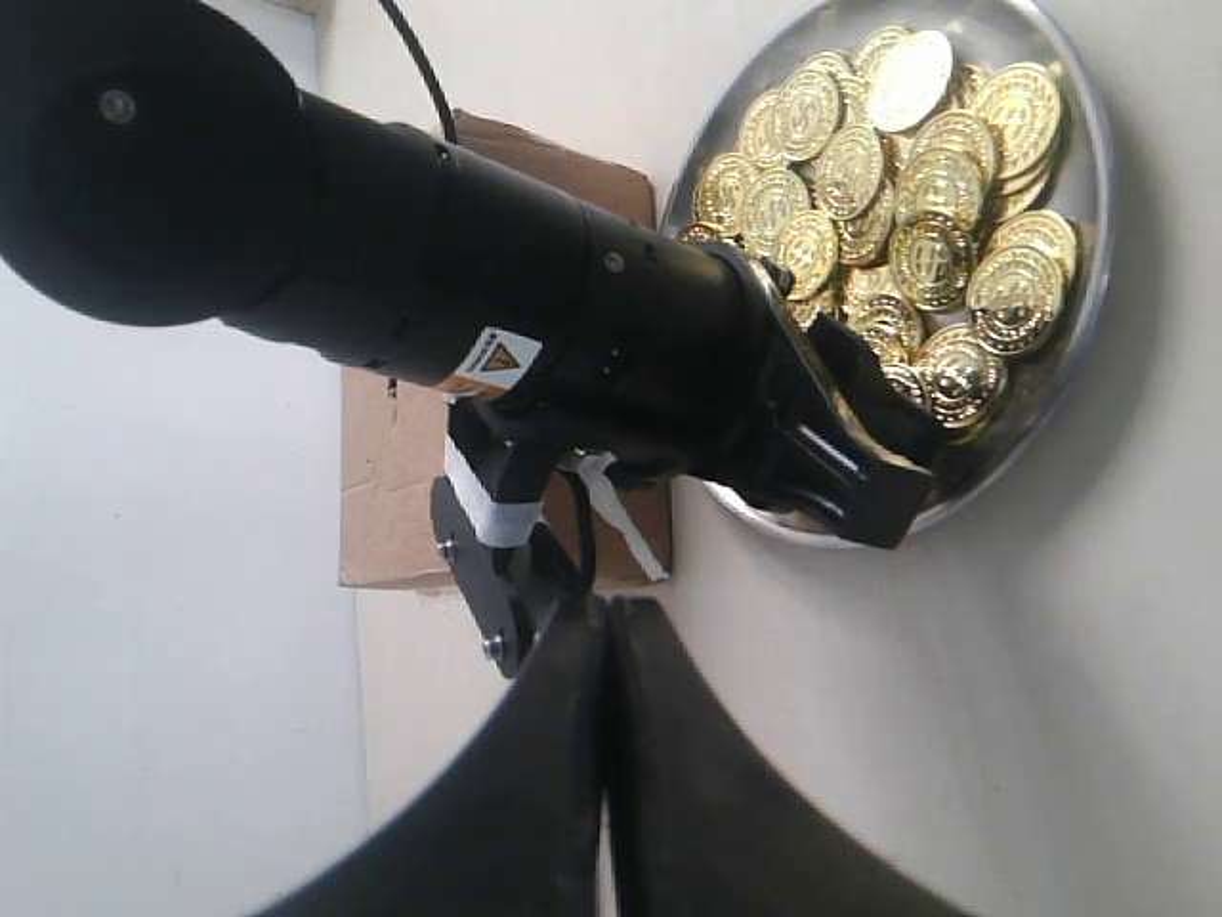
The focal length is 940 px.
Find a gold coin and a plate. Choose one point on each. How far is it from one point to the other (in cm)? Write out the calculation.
Gold coin: pixel (1016, 295), depth ≈ 28.5 cm
Plate: pixel (995, 33), depth ≈ 30.1 cm
Gap across the image ≈ 8.5 cm
Depth gap = 30.1 − 28.5 = 1.6 cm
Straight-line distance = √(gap across the image² + depth gap²) = √(8.5² + 1.6²) = 8.6 cm
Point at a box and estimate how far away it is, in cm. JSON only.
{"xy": [392, 421], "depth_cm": 42.2}
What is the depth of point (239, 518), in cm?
70.3
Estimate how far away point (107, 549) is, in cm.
64.0
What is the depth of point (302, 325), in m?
0.193
